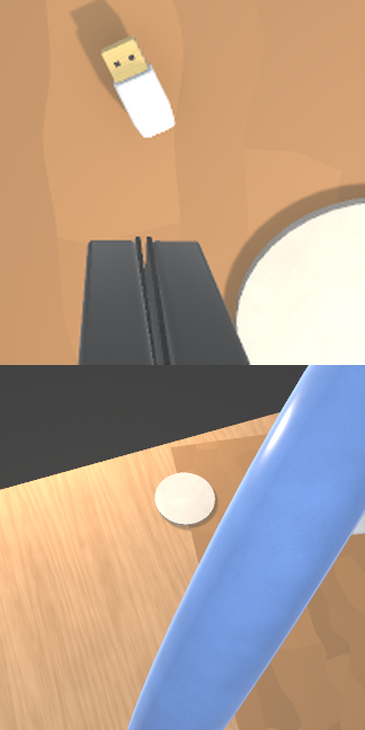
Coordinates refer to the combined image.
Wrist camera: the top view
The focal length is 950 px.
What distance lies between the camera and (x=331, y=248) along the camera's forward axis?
36.3 cm

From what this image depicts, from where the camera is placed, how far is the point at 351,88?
13.26 inches

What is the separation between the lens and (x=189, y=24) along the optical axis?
12.57 inches

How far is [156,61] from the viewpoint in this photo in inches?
12.77

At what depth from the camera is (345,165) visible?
35.1 centimetres
